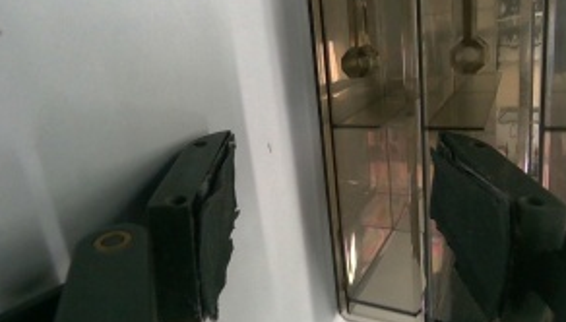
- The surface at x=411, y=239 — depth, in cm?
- Around 14.9 cm.
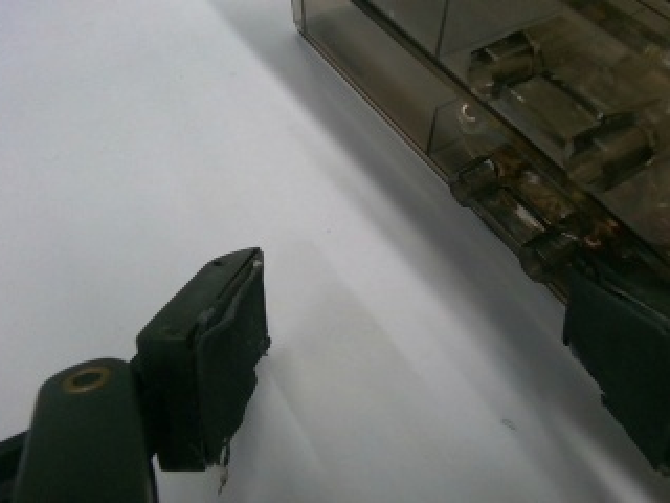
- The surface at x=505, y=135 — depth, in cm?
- Around 8.8 cm.
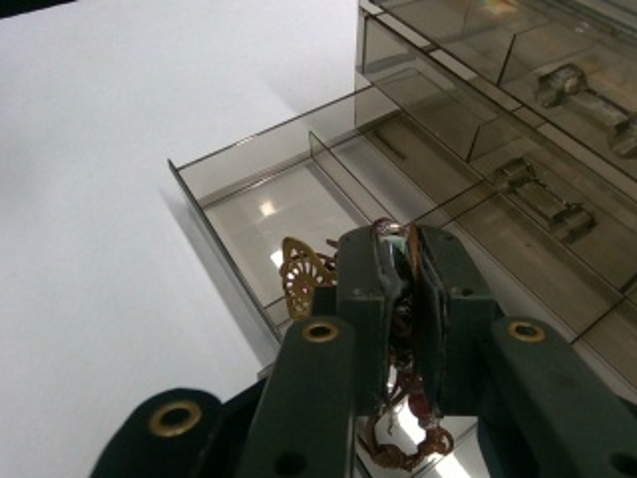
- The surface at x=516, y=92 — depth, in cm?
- Around 13.6 cm.
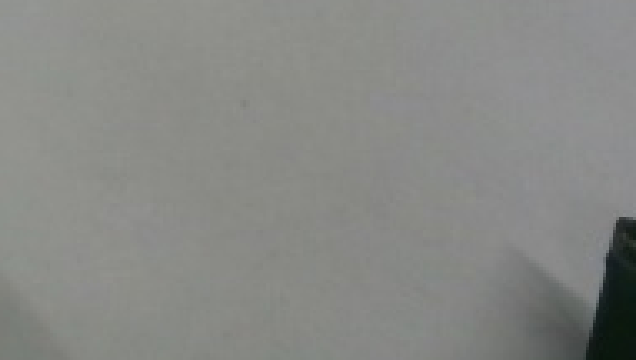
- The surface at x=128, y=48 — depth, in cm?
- Around 11.5 cm.
